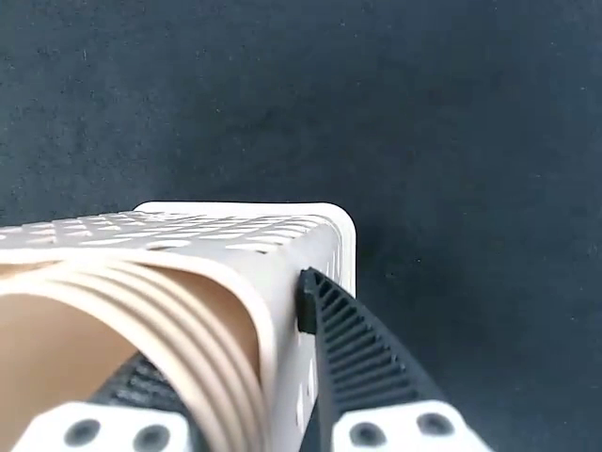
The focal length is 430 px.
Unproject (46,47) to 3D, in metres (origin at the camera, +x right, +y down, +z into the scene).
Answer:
(-0.173, -0.119, 0.297)

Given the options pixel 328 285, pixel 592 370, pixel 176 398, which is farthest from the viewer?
pixel 592 370

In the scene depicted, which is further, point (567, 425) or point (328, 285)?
point (567, 425)

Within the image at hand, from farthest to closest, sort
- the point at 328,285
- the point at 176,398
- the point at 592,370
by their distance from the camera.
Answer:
the point at 592,370 > the point at 328,285 > the point at 176,398

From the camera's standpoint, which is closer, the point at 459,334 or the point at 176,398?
the point at 176,398

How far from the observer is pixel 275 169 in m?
0.292

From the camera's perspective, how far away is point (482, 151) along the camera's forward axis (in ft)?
0.944

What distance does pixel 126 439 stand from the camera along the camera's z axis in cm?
7.1

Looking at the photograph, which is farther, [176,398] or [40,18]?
[40,18]

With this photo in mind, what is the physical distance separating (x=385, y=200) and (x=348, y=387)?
0.701ft

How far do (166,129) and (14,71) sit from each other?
0.377 feet

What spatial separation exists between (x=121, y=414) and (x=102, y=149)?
0.256 meters

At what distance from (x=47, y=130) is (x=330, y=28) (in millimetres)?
207

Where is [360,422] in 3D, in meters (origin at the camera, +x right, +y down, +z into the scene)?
(0.012, 0.036, 0.076)

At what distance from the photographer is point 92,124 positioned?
296 millimetres

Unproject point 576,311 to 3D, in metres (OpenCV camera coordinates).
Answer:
(0.187, 0.061, 0.286)

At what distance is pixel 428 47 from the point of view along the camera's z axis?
0.951ft

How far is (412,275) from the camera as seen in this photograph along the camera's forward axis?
11.35 inches

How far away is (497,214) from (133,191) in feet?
0.810

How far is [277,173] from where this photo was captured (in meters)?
0.292

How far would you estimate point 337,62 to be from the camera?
292mm

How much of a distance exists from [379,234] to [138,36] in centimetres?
21.5

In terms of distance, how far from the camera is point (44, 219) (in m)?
0.295
